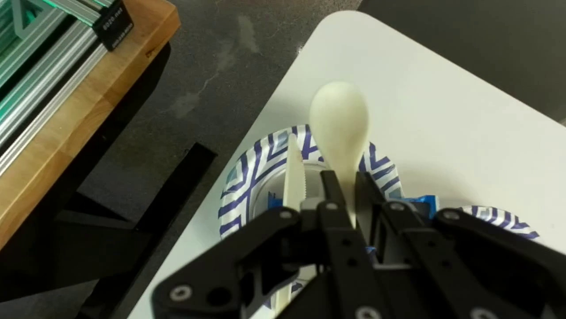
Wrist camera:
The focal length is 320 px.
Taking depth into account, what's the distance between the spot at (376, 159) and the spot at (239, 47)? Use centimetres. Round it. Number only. 101
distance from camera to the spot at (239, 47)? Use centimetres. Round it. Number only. 115
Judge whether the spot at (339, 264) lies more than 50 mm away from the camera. yep
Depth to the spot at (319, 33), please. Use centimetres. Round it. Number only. 33
